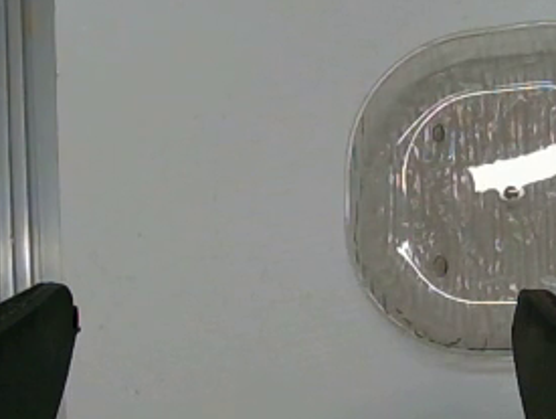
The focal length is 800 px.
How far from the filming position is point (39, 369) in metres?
0.136

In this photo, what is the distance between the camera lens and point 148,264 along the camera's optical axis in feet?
1.389

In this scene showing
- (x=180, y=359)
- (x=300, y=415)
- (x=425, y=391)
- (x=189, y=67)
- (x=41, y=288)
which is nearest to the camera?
(x=41, y=288)

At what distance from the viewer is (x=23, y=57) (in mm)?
527

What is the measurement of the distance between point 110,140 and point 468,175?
20.4cm

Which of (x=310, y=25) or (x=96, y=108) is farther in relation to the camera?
(x=96, y=108)

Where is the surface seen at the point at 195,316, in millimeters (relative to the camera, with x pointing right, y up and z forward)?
(-42, -54, 405)

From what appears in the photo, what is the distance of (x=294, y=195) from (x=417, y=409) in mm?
119

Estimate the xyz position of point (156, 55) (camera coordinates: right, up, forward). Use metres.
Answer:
(-0.067, 0.086, 0.449)

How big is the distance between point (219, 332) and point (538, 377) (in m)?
0.280

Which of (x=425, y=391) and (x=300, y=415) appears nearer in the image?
(x=425, y=391)

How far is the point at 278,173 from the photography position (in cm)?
40.1

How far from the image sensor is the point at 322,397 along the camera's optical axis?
0.368m

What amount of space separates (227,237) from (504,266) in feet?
0.461

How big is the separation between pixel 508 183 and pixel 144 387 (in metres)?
0.208

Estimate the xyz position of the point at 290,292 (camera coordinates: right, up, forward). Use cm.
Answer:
(0.6, -4.0, 38.5)

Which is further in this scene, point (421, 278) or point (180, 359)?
point (180, 359)

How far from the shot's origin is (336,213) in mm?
384

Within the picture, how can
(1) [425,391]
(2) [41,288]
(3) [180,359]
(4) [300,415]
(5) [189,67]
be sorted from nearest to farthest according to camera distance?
(2) [41,288]
(1) [425,391]
(4) [300,415]
(3) [180,359]
(5) [189,67]

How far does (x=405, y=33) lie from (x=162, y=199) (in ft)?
0.503

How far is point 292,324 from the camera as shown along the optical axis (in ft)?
1.252

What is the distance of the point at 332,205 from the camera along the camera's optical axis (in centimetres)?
38.5

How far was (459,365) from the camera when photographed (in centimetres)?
34.4
